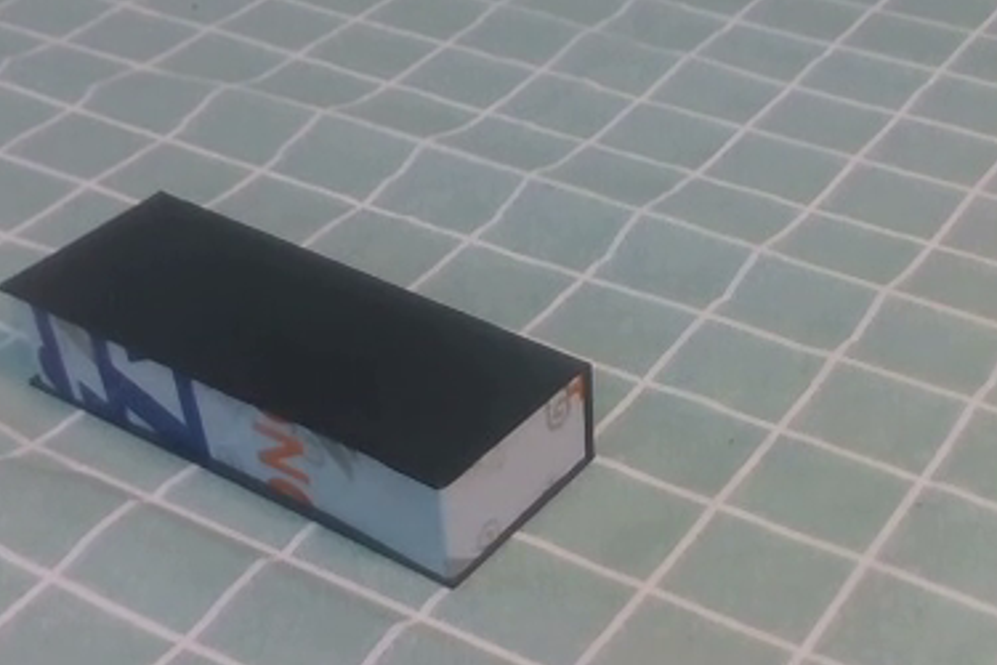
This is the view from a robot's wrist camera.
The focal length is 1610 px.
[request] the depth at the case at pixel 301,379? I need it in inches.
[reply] It's roughly 18.6 in from the lens.
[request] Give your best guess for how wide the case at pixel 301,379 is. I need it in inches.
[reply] It measures about 3.0 in.
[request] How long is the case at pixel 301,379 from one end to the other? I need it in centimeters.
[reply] 18.1 cm or so.
